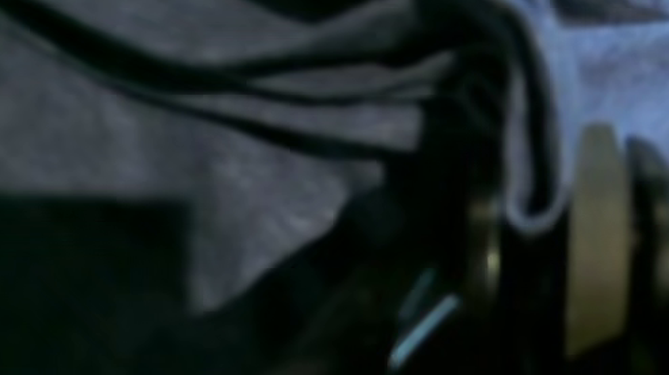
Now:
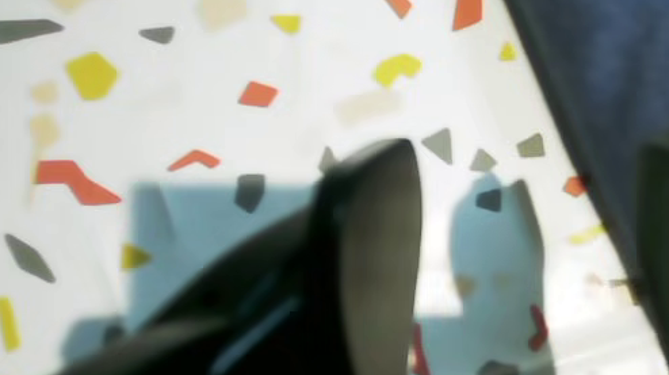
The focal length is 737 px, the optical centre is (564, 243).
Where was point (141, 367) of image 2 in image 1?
on the gripper
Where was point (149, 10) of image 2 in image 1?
out of view
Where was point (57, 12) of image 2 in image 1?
out of view
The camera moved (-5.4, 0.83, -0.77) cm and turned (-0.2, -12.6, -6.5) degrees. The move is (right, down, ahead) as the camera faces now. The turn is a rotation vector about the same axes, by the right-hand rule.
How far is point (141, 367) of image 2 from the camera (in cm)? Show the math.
Same point in image 1: it moves with the camera, so can't triangulate
Depth ~ 6.8 cm
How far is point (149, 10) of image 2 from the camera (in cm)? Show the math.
Same point in image 1: out of view, so can't triangulate
Depth ~ 18.8 cm
